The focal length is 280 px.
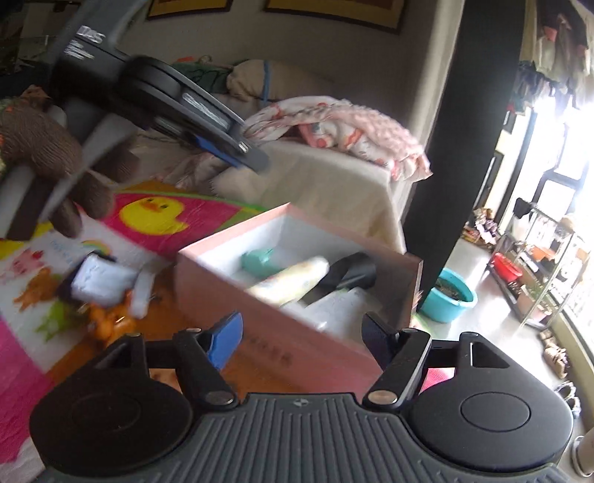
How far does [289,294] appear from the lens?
0.257 metres

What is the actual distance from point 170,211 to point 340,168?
0.284m

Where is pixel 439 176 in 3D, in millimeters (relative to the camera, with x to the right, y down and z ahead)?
(459, -248, 816)

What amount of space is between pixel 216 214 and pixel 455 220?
2.778 ft

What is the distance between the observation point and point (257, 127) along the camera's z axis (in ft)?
1.776

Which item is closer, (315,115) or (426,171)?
(315,115)

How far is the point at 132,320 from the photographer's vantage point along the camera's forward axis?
0.202 meters

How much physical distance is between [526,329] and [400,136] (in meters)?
1.823

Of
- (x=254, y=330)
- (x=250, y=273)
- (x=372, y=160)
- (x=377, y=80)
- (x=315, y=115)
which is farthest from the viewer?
(x=377, y=80)

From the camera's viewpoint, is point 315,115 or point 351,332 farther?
point 315,115

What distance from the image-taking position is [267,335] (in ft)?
0.632

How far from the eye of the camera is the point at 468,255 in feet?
7.542

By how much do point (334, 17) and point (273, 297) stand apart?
132.5 centimetres

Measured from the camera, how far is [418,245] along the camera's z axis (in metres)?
0.960

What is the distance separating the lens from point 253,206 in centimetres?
49.7

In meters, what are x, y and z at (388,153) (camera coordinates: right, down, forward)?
(0.169, -0.189, 0.496)

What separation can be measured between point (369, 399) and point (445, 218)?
99.5cm

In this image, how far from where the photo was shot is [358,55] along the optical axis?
3.145 ft

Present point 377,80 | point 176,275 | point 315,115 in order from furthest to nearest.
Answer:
point 377,80 > point 315,115 > point 176,275

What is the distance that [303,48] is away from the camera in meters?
1.011

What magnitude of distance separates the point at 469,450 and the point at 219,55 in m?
1.546

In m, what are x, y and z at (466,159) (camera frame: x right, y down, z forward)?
(0.563, -0.311, 0.786)

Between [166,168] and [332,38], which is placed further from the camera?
[332,38]
